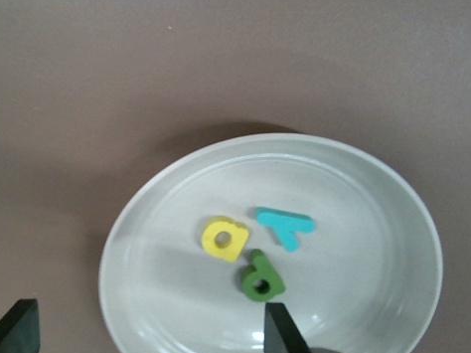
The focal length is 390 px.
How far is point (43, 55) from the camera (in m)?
0.210
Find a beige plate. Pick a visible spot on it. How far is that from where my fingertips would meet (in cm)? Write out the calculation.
Where the fingertips would meet: at (155, 310), depth ≈ 16.4 cm
Beige plate: at (357, 298), depth ≈ 24.6 cm
Ahead = object depth - fingertip depth = 24.6 - 16.4 = 8.2 cm
Right of the fingertips ≈ 12.5 cm
Down from the fingertips ≈ 2.3 cm
Straight-line distance = √(ahead² + right² + down²) = √(8.2² + 12.5² + 2.3²) = 15.1 cm
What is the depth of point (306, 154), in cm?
20.6
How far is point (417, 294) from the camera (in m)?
0.227
